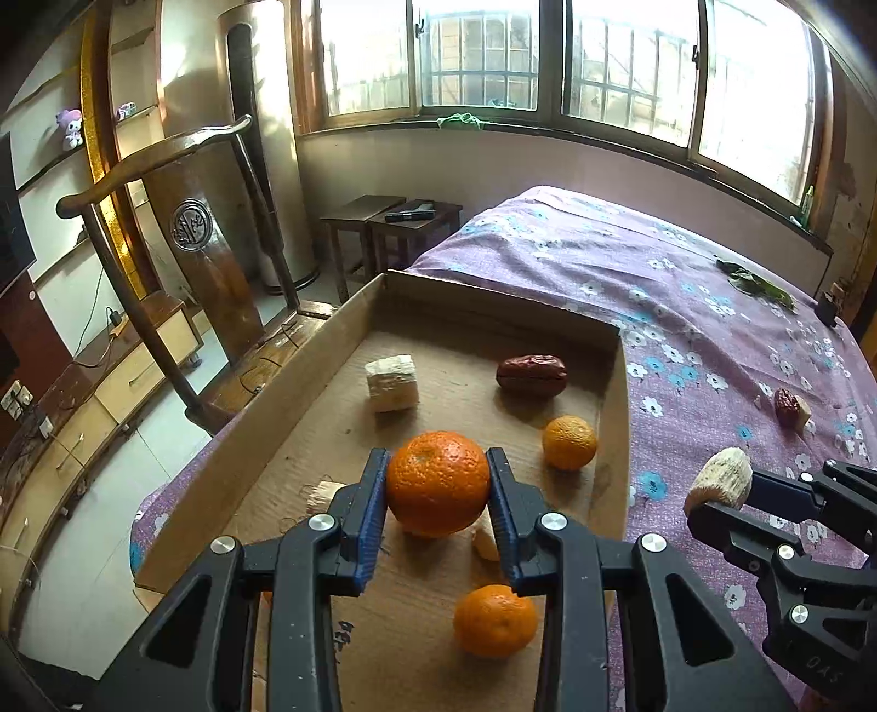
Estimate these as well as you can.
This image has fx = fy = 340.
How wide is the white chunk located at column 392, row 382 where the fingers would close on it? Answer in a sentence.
It's about 0.030 meters across.
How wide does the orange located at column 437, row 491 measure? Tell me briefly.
About 0.033 meters, judging by the image.
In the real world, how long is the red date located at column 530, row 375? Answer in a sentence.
It comes to about 0.049 meters.
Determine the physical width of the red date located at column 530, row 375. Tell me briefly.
Around 0.029 meters across.
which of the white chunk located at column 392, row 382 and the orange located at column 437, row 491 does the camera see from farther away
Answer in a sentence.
The white chunk, it's more distant.
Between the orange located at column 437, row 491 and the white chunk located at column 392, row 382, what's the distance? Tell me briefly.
About 0.109 meters apart.
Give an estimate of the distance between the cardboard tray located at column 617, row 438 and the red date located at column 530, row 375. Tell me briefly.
Straight line: 0.071 meters.
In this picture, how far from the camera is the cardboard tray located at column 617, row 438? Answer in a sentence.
It's roughly 0.179 meters from the lens.
